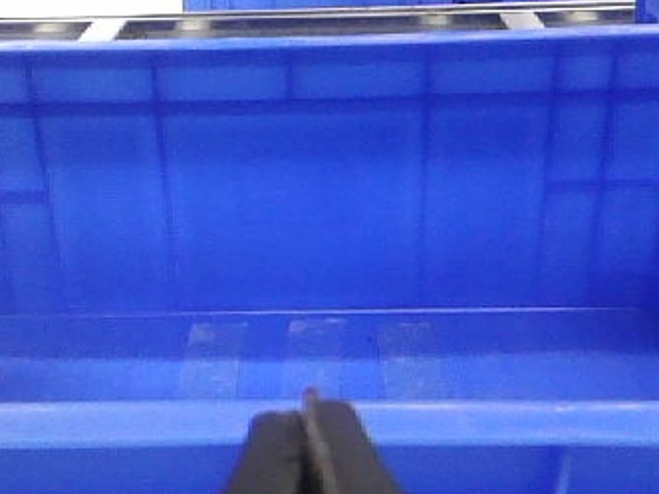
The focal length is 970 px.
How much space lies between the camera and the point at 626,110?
0.505 m

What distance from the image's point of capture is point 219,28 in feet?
3.808

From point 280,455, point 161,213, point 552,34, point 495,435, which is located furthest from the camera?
point 161,213

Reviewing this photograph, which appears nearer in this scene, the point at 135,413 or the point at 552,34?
the point at 135,413

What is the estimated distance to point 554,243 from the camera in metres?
0.537

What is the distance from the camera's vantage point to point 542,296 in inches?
21.72

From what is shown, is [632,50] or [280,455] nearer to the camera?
[280,455]

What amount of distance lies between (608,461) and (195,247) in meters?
0.350

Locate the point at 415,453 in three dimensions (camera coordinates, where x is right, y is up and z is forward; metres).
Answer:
(0.019, -0.045, 0.215)

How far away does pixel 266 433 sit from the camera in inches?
4.14

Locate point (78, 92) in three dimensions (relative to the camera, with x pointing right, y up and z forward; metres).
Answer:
(-0.130, 0.080, 0.497)

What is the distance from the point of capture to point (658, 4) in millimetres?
719

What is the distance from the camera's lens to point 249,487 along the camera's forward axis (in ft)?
0.305

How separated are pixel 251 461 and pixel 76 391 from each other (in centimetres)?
41.9

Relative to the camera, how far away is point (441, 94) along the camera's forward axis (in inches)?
19.66

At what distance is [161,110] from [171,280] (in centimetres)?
10.1

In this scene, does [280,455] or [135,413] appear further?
[135,413]

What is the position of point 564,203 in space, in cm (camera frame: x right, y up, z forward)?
(12.5, 2.3, 52.7)

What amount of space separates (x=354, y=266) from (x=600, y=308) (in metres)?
0.139

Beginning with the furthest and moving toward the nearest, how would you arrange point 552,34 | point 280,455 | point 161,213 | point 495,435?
point 161,213 > point 552,34 > point 495,435 > point 280,455

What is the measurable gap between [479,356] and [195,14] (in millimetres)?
784

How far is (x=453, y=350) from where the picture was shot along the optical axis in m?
0.522

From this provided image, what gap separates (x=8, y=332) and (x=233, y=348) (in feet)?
0.419
